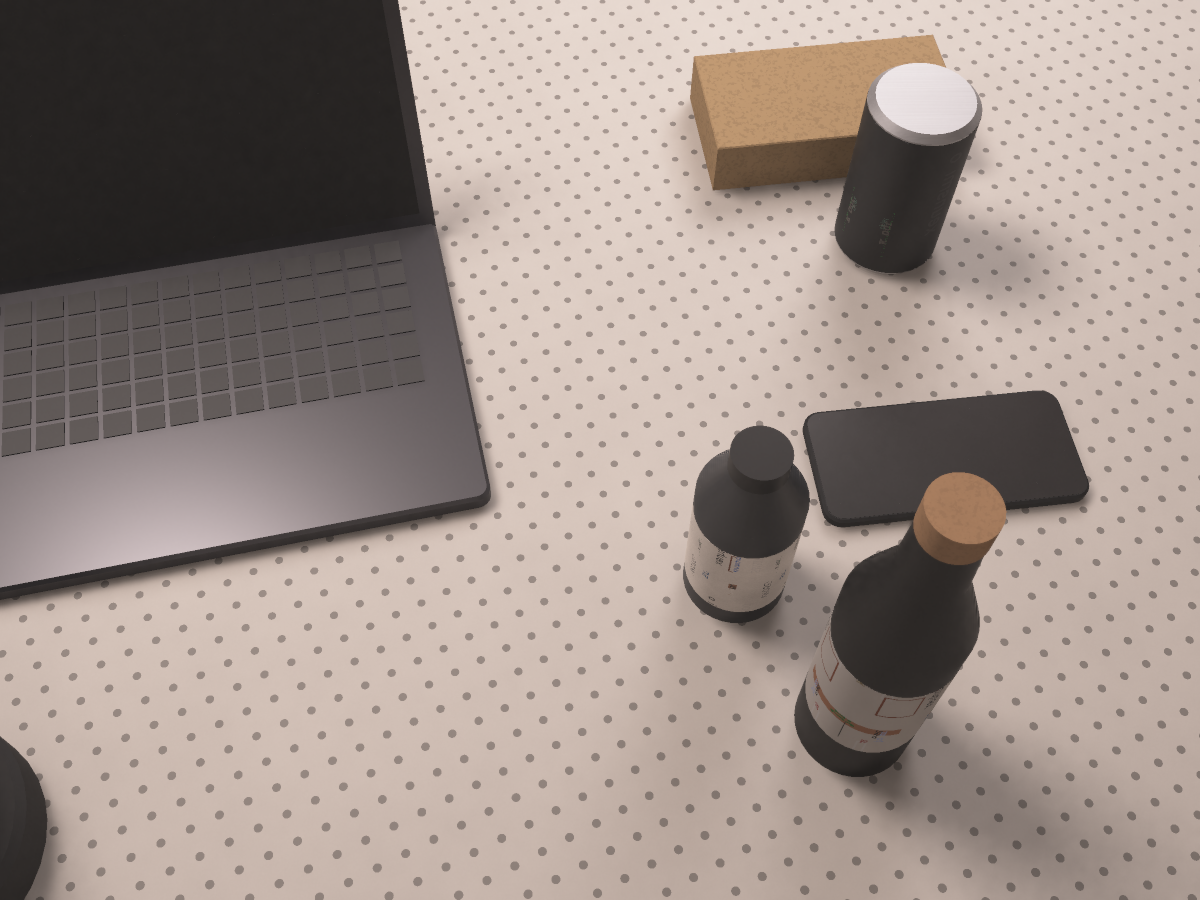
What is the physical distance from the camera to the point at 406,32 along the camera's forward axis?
36.56 inches

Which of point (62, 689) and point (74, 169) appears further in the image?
point (74, 169)

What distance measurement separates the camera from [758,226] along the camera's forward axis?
0.834m

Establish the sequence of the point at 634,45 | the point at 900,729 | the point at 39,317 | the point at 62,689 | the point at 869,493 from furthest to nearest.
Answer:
the point at 634,45 → the point at 39,317 → the point at 869,493 → the point at 62,689 → the point at 900,729

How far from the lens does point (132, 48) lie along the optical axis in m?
0.708

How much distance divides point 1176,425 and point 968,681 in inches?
8.67

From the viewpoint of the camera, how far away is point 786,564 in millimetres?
644

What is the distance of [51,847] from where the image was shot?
0.622 metres

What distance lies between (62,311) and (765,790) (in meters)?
0.507

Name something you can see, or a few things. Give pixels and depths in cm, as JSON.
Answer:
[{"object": "laptop", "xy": [217, 287], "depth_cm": 78.7}, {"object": "can", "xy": [906, 166], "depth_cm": 72.8}]

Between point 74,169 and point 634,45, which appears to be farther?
point 634,45

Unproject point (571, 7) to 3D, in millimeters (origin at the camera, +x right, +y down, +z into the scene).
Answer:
(-21, -331, 944)

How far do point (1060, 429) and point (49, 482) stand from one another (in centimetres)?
58.4

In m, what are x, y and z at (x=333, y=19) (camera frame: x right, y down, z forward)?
(-0.152, -0.246, 0.722)

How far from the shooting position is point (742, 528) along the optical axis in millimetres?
604

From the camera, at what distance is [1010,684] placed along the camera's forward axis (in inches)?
26.37

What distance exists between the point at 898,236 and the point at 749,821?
1.202 ft

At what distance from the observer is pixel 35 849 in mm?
608
